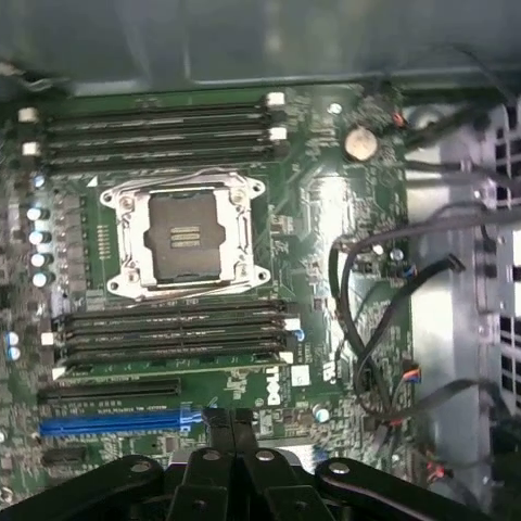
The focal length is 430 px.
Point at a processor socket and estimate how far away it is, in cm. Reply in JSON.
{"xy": [183, 227], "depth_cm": 26.9}
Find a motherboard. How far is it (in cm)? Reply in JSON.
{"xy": [126, 281], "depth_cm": 26.9}
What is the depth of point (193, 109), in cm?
26.6
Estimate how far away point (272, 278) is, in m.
0.274
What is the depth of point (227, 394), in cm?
27.8
